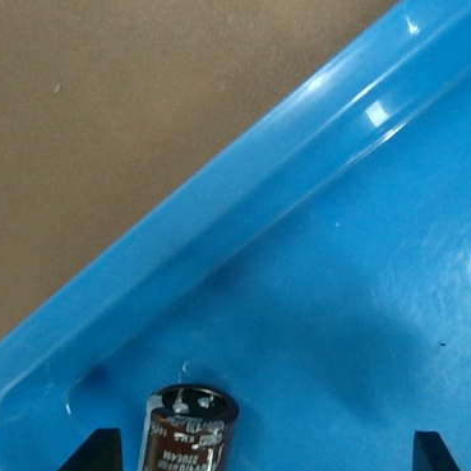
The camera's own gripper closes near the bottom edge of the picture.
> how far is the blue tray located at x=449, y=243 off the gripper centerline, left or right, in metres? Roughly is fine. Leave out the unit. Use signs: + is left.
-0.06
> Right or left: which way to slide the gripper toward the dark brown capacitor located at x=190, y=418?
left
